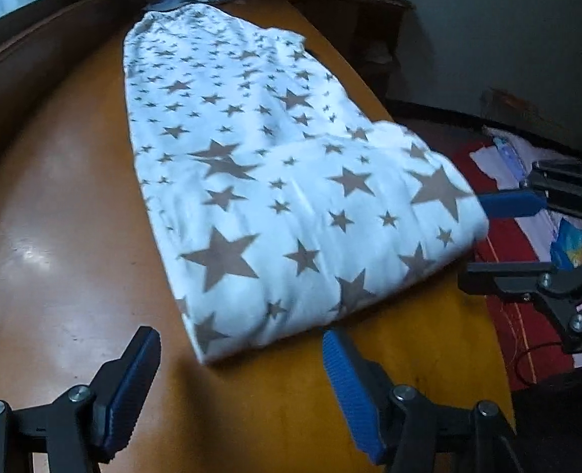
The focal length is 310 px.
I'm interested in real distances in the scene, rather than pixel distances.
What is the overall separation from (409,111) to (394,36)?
0.502 metres

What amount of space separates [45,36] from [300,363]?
61.2 cm

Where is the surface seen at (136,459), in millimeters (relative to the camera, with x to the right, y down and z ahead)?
(-67, 104, 102)

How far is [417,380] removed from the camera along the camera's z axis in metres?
0.135

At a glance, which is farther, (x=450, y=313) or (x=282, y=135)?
(x=282, y=135)

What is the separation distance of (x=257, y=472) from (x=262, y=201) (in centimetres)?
12.5

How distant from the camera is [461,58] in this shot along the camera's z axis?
1.321 metres

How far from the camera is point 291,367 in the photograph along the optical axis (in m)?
0.138

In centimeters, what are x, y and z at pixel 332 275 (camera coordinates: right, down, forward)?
(1.8, 1.7, 13.5)

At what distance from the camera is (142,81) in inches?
10.64

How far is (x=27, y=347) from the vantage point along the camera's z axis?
12.2 centimetres

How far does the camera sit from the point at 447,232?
0.151m

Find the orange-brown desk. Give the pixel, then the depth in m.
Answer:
(39, 231), 0.168 m

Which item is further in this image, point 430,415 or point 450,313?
point 450,313

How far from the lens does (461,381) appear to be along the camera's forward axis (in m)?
0.135

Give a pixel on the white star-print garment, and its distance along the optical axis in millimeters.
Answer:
[276, 205], 143 millimeters

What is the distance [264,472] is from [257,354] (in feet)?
0.191

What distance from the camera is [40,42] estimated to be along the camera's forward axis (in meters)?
0.312

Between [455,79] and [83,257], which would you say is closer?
[83,257]
